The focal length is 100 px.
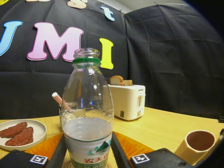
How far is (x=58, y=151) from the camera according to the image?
0.235ft

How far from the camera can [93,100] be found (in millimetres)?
95

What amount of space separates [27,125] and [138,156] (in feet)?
1.159

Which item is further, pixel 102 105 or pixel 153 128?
pixel 153 128

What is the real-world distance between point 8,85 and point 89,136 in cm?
47.3

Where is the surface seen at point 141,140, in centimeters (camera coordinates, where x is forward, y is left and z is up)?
(23.1, -9.0, -17.3)

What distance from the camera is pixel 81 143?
8.5 cm

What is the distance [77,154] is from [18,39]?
0.585 metres

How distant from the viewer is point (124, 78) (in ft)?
3.173

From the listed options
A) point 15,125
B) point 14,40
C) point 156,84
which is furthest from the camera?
point 156,84

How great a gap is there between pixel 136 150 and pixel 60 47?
1.942 feet

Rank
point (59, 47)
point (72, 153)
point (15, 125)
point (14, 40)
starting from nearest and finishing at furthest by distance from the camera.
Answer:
point (72, 153) < point (15, 125) < point (14, 40) < point (59, 47)

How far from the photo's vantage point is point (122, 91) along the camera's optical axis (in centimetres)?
41.3

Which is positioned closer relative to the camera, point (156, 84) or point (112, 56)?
point (112, 56)

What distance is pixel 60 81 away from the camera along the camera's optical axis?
0.486 metres

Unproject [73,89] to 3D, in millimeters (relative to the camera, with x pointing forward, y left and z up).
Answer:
(95, 37, -6)

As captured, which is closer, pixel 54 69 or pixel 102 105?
pixel 102 105

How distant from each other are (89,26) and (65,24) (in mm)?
203

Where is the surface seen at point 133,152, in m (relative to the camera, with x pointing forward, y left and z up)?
(0.082, -0.027, -0.079)

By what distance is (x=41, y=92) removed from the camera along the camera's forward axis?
404mm

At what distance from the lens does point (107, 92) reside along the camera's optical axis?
0.357 feet

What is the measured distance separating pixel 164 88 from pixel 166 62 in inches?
11.48

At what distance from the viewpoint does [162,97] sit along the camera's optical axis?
0.894 m
